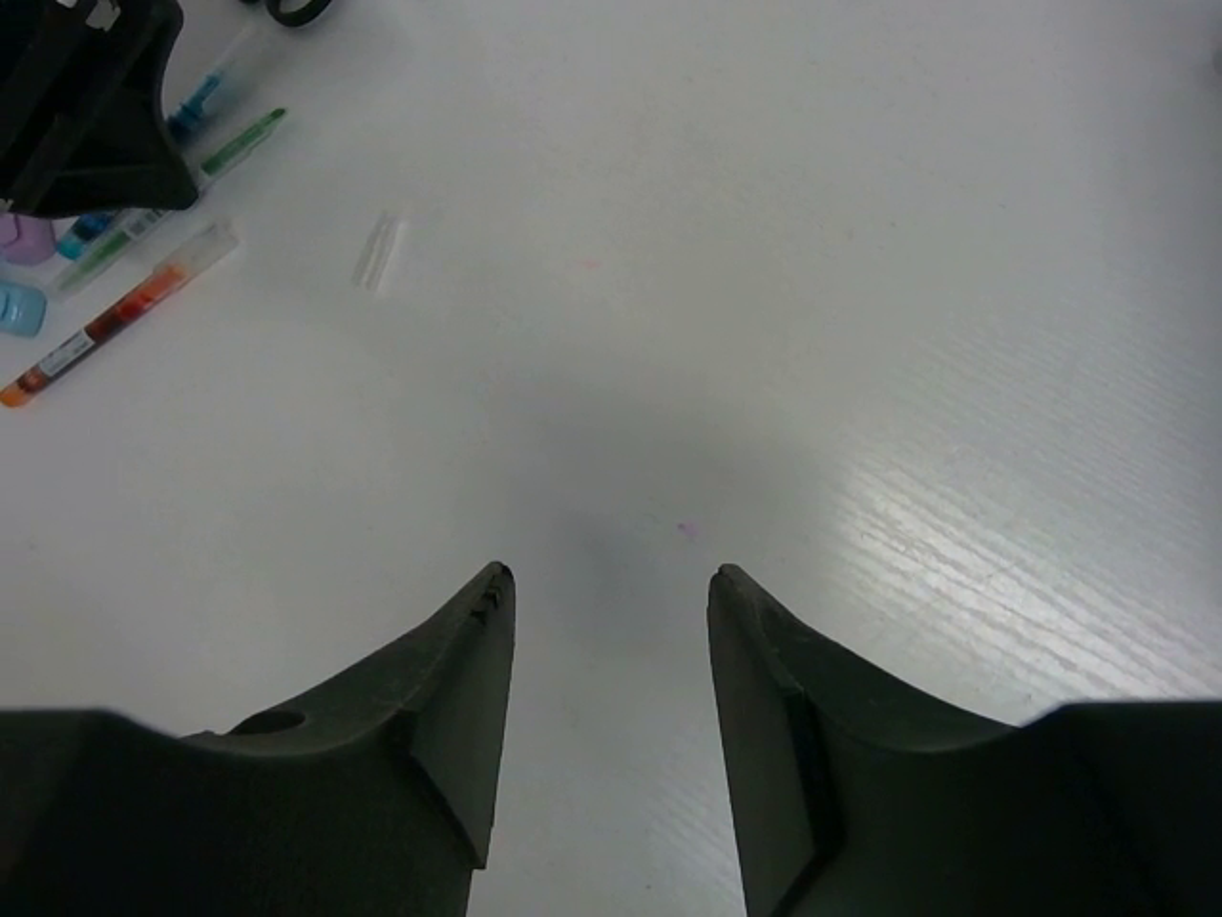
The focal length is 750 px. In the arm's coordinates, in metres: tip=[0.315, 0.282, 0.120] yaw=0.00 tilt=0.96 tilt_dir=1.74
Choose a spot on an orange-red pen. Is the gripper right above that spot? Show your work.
Orange-red pen: pixel (117, 316)
Going straight down, the gripper lands at: (699, 559)
Offset right in the image ≈ -0.262 m
Offset up in the image ≈ 0.111 m
Image right, in the arm's axes = (cos(yaw), sin(yaw)) = (cos(0.00), sin(0.00)) = (1.000, 0.000)
Image up, in the arm's axes = (-sin(yaw), cos(yaw)) = (0.000, 1.000)
Move = offset right × image right + offset up × image up = -0.262 × (1.000, 0.000) + 0.111 × (0.000, 1.000) = (-0.262, 0.111) m
Target = tip + move = (0.315, 0.282) + (-0.262, 0.111) = (0.053, 0.393) m
Length of the move = √((-0.262)² + 0.111²) = 0.285 m
Lined up (within 0.02 m)? 0.285 ≥ 0.02, so no
